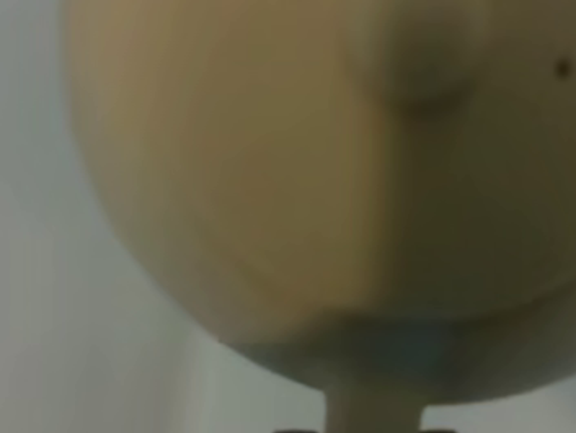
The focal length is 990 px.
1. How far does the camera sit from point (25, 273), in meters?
About 0.328 meters
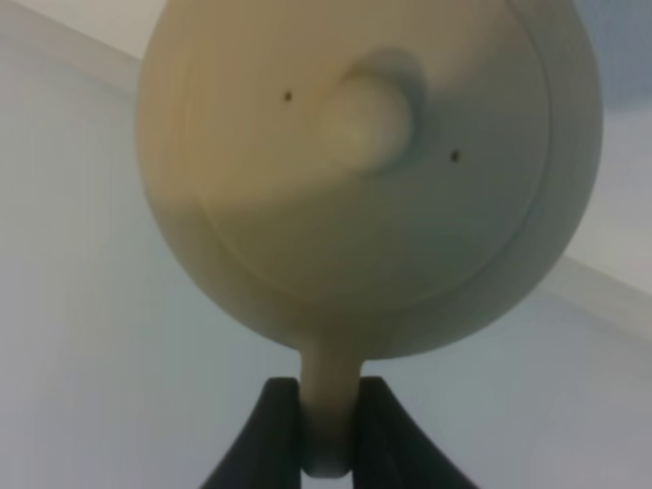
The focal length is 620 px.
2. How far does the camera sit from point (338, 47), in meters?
About 0.105 meters
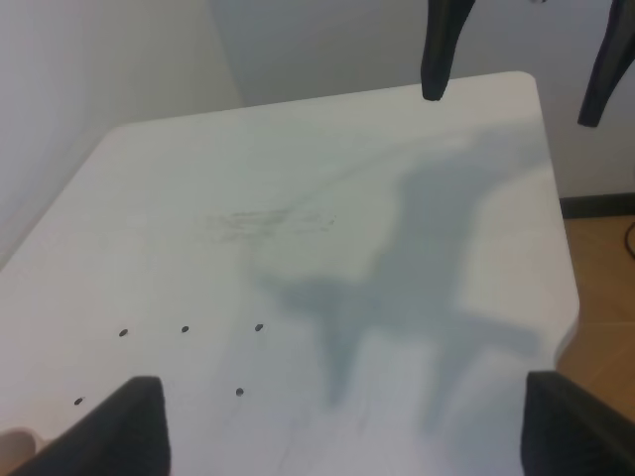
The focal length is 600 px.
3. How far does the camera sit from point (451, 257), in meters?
About 0.498 meters
